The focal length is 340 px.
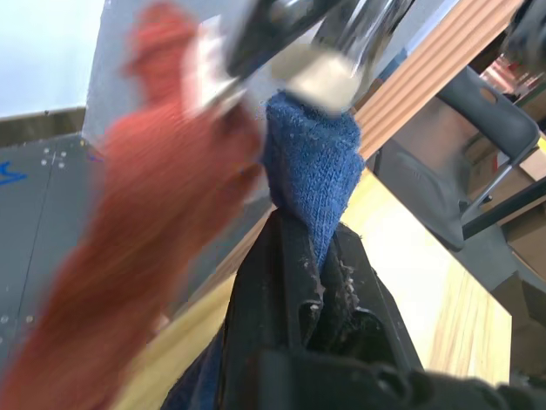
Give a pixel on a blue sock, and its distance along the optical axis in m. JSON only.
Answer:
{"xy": [308, 166], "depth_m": 0.073}

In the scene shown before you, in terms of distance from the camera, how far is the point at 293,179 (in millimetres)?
74

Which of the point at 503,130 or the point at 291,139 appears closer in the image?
the point at 291,139

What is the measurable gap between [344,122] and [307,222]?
2.6 cm

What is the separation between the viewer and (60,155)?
0.972m

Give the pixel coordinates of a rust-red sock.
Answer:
(158,212)

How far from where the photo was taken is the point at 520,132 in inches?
41.76

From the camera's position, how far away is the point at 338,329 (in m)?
0.063

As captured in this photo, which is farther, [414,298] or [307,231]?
[414,298]

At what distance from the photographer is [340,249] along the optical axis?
72 mm

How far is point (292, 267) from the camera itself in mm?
64

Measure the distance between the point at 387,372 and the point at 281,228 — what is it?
34 millimetres

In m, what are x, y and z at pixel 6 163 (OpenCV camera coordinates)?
(-0.704, -0.109, 0.889)

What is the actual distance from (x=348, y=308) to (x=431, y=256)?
0.411m

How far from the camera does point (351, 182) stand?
0.075 meters

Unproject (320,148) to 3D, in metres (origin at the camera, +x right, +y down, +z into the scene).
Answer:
(0.010, -0.012, 0.073)

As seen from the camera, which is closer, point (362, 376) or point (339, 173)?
point (362, 376)

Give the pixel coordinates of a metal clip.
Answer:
[320, 68]

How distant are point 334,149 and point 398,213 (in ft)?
1.310

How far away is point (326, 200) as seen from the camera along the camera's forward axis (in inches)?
2.87
